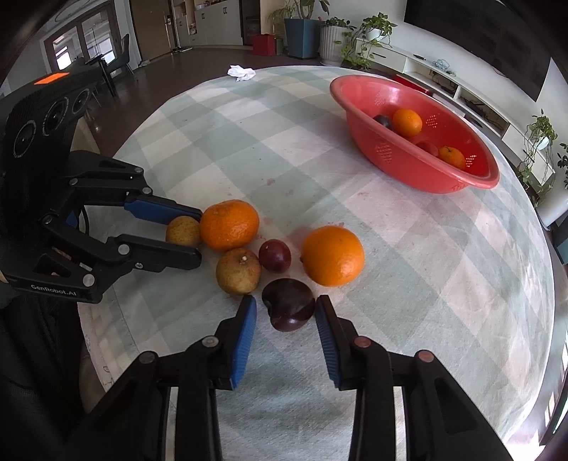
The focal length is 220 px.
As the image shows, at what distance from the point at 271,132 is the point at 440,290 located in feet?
0.720

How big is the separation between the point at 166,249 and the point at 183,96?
0.309 meters

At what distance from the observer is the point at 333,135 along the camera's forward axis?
21.2cm

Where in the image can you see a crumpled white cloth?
(241, 73)

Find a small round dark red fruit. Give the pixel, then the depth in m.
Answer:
(274,255), 0.126 m

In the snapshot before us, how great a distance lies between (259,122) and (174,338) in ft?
0.760

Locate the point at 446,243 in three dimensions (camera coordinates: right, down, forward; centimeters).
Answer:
(13.7, -0.2, 14.9)

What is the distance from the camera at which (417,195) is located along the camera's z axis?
0.173 metres

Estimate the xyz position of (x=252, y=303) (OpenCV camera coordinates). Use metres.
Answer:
(-0.017, 0.030, 0.110)

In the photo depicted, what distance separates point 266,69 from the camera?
0.328 meters

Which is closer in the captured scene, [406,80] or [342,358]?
[342,358]

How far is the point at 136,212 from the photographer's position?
12.8cm

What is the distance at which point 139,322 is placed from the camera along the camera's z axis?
0.115 meters

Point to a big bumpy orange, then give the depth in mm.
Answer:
(229, 225), 121 mm

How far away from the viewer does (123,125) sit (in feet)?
4.348

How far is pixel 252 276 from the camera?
0.119 meters

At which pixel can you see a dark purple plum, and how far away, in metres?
(288, 304), 0.109 metres

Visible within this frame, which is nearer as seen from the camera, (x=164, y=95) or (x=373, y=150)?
(x=373, y=150)

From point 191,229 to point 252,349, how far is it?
0.082 m

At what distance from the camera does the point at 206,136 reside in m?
0.210

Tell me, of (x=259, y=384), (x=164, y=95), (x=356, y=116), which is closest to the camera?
(x=259, y=384)

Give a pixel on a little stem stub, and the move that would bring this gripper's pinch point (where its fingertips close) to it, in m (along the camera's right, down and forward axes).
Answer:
(244, 258), offset (-0.023, -0.030, -0.010)
